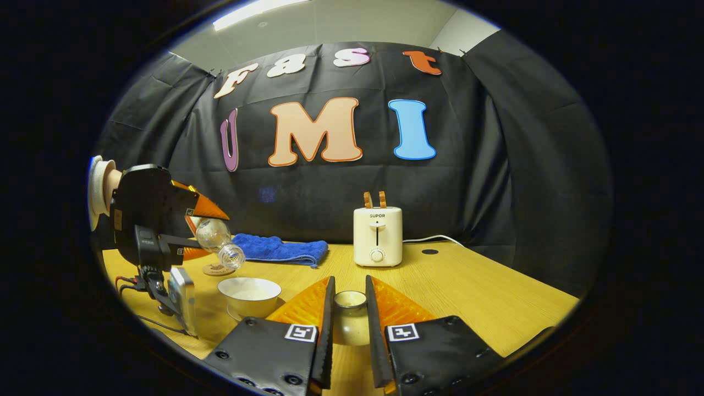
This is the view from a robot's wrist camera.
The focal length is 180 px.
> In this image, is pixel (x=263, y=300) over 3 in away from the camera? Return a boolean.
True
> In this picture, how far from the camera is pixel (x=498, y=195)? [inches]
Approximately 20.4 in.
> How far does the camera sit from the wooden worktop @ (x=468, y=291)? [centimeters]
The depth is 24.0 cm.
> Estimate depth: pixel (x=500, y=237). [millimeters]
That's 510 mm.
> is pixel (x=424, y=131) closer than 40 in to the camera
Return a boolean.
True
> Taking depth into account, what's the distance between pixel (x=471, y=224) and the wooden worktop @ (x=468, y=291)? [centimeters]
It comes to 43.9 cm.
